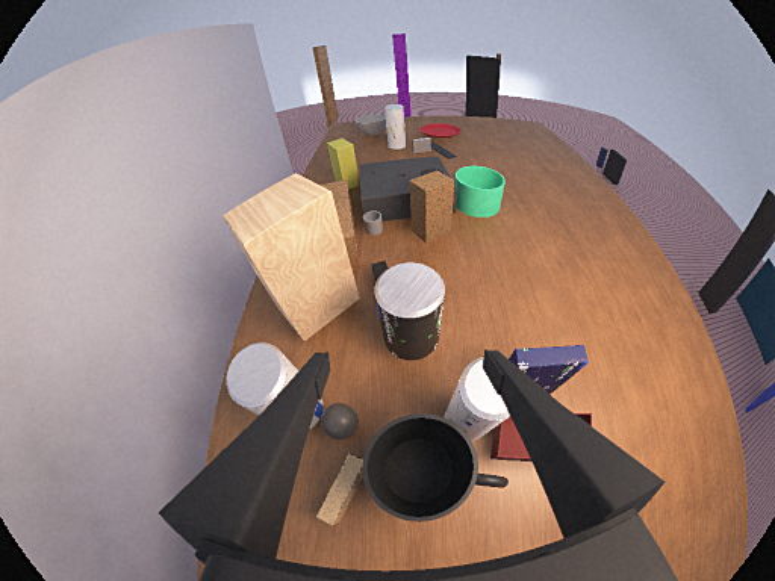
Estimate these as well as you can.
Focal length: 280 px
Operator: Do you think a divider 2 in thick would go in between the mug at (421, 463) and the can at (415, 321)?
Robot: yep
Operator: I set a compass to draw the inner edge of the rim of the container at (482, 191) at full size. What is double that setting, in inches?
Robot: 4
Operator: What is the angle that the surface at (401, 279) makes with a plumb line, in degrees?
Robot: 90
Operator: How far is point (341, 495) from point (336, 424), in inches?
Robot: 3
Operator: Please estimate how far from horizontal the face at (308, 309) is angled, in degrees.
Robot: 90
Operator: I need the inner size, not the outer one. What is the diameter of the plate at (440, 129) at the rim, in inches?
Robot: 5
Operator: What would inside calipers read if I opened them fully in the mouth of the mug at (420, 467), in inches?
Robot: 3
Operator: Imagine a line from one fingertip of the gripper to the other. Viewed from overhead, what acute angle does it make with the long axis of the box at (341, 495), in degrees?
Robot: 66
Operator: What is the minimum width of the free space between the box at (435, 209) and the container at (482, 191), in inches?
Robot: 2
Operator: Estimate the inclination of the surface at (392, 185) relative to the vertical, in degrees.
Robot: 89
